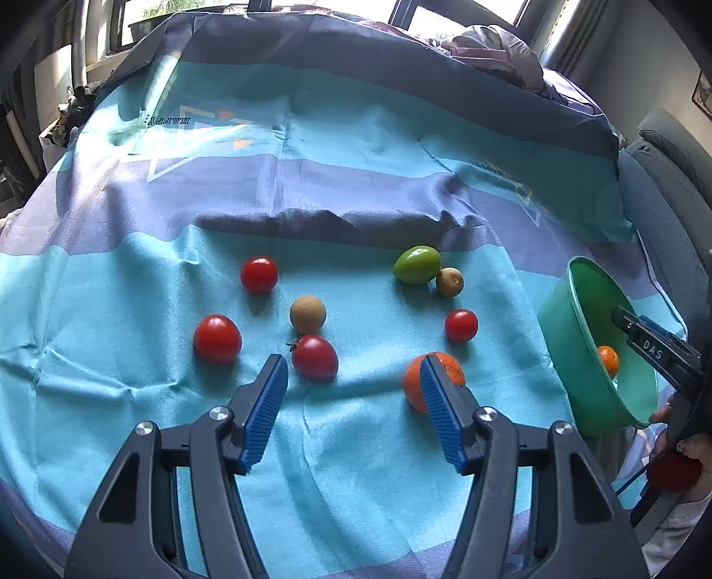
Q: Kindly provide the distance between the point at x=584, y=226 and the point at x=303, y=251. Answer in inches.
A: Roughly 27.8 in
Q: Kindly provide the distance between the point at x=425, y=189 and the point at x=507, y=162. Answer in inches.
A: Roughly 15.1 in
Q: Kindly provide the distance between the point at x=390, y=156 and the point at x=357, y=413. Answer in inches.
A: Roughly 14.1 in
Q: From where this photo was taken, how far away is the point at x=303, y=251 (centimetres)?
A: Roughly 22.0 cm
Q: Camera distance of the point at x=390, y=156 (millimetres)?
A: Roughly 377 mm
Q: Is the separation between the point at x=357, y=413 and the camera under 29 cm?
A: Yes
